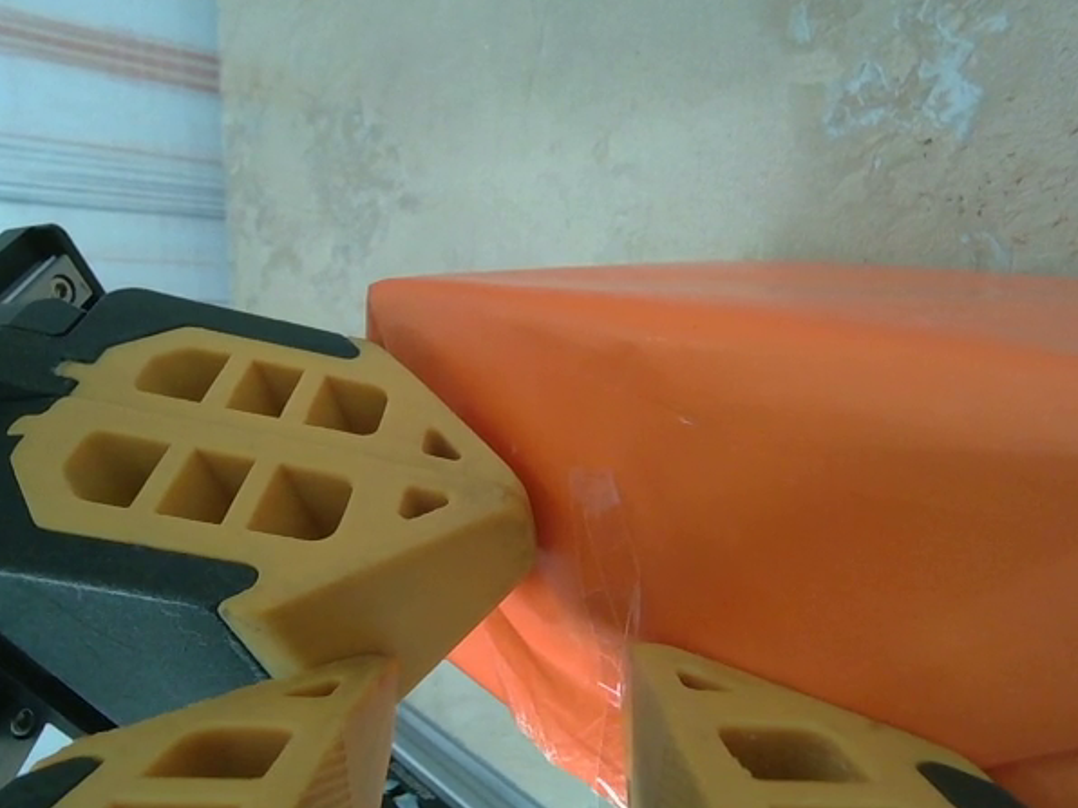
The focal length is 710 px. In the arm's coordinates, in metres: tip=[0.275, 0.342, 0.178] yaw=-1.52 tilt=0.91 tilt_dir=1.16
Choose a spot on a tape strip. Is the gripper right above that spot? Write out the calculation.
Tape strip: at (608, 537)
Spot straight below the gripper: (573, 655)
Gap right in the picture ~ 0.008 m
Gap up in the picture ~ 0.020 m
Picture right, in the arm's axes = (cos(yaw), sin(yaw)) = (cos(-1.52), sin(-1.52)) = (0.051, -0.999)
Picture up, in the arm's axes = (-sin(yaw), cos(yaw)) = (0.999, 0.051)
Move = gap right * picture right + gap up * picture up = 0.008 * (0.051, -0.999) + 0.020 * (0.999, 0.051) = (0.020, -0.007) m
Target = tip + move = (0.275, 0.342) + (0.020, -0.007) = (0.295, 0.335) m
Length of the move = sqrt(0.020**2 + (-0.007)**2) = 0.021 m
Lined up (within 0.02 m)? 0.021 >= 0.02, so no
